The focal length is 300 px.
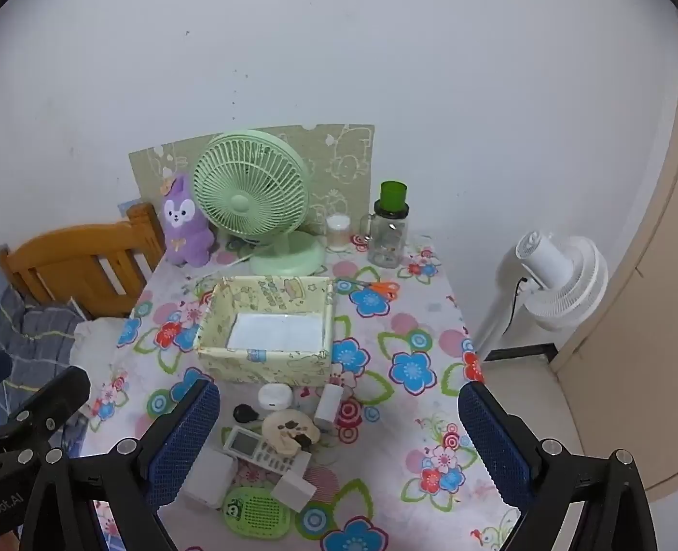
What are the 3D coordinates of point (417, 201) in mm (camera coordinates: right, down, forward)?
(197, -189, 718)

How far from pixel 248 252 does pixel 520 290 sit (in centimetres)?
73.1

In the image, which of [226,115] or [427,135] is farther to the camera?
[427,135]

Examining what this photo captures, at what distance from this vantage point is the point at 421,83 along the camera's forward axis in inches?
20.50

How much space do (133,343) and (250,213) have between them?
36.4cm

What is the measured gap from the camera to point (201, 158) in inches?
16.78

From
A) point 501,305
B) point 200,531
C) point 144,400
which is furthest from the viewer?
point 501,305

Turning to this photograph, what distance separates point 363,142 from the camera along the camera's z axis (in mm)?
617

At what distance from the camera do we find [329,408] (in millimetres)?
375

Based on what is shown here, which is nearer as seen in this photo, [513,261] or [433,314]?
[433,314]

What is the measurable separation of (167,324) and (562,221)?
44.39 inches

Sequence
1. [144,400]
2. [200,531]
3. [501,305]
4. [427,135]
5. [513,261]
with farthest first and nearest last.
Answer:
[501,305], [513,261], [427,135], [144,400], [200,531]

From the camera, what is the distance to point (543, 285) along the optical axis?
2.213 ft

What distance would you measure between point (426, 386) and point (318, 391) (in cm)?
17.5

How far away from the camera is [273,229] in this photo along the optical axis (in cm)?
51.2

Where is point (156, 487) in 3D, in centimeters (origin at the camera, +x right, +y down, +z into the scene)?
(-5.1, 5.7, 5.4)

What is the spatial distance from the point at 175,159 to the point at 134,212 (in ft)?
0.594

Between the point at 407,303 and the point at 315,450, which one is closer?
the point at 315,450

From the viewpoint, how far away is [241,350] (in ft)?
1.243

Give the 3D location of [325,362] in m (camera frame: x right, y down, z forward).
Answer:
(-0.019, 0.118, 0.391)

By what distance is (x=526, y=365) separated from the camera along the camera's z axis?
1254 mm

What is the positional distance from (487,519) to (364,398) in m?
0.275

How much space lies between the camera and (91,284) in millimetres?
782
